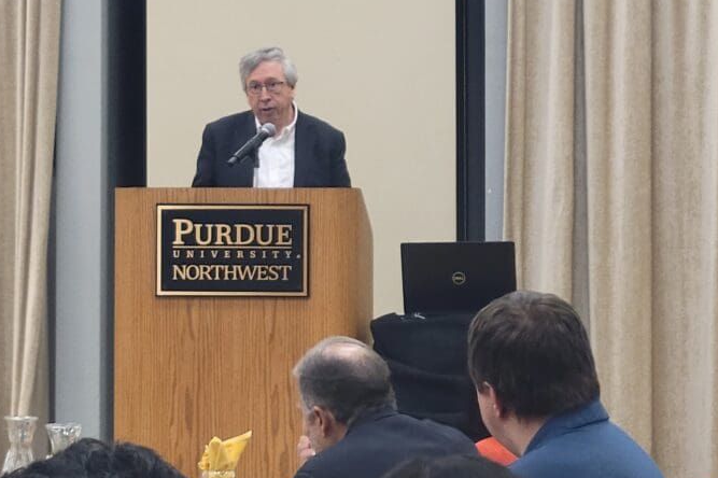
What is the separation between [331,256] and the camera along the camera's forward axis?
289 inches

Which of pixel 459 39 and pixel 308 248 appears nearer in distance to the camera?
pixel 308 248

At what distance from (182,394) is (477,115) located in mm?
3896

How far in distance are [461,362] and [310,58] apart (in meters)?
3.48

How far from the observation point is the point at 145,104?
11.3m

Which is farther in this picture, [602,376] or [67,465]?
[602,376]

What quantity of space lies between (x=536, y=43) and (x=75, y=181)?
186 centimetres

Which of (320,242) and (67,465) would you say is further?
(320,242)

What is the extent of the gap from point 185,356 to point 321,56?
3937 mm

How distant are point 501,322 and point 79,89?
233 inches

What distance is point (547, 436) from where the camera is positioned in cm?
499

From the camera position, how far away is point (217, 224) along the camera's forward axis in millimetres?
7395

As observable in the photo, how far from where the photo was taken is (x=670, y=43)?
10288 mm

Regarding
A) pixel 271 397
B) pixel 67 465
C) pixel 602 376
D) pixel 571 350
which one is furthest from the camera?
pixel 602 376

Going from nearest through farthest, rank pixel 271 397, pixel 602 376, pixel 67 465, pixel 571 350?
pixel 67 465, pixel 571 350, pixel 271 397, pixel 602 376

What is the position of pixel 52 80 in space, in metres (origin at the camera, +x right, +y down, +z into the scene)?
(-1.15, -0.60, 10.81)

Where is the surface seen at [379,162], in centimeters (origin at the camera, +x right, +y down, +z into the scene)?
(8, -30, 1103)

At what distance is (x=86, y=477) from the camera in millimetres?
2151

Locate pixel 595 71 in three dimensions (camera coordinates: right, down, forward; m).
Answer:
(0.85, -0.60, 10.29)

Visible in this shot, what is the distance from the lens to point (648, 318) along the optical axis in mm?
10176

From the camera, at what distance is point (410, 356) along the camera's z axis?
7.86 meters

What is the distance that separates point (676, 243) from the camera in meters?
10.3

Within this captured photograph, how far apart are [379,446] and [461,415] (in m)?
2.32
